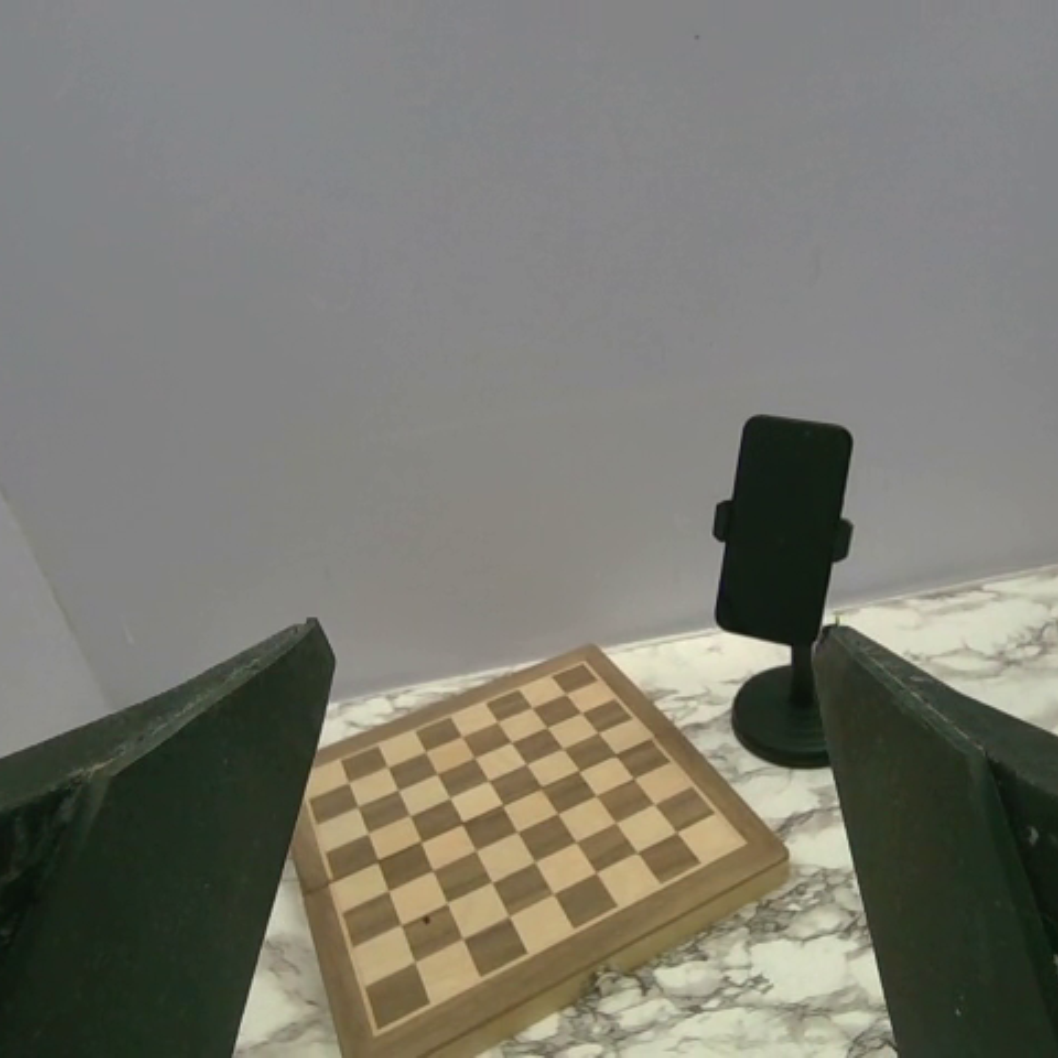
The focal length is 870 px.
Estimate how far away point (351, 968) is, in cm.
51.4
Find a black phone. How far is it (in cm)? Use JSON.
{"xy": [781, 527], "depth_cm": 55.5}
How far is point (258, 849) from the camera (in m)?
0.120
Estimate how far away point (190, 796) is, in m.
0.100
